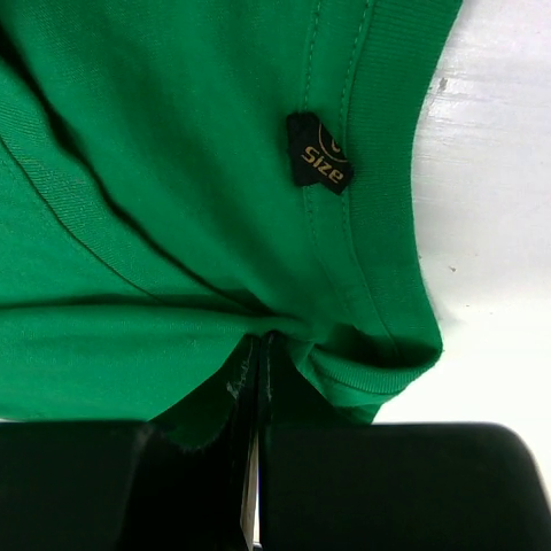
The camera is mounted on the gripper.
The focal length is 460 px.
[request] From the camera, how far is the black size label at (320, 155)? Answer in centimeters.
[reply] About 11cm
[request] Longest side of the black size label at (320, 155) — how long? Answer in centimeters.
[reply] About 2cm
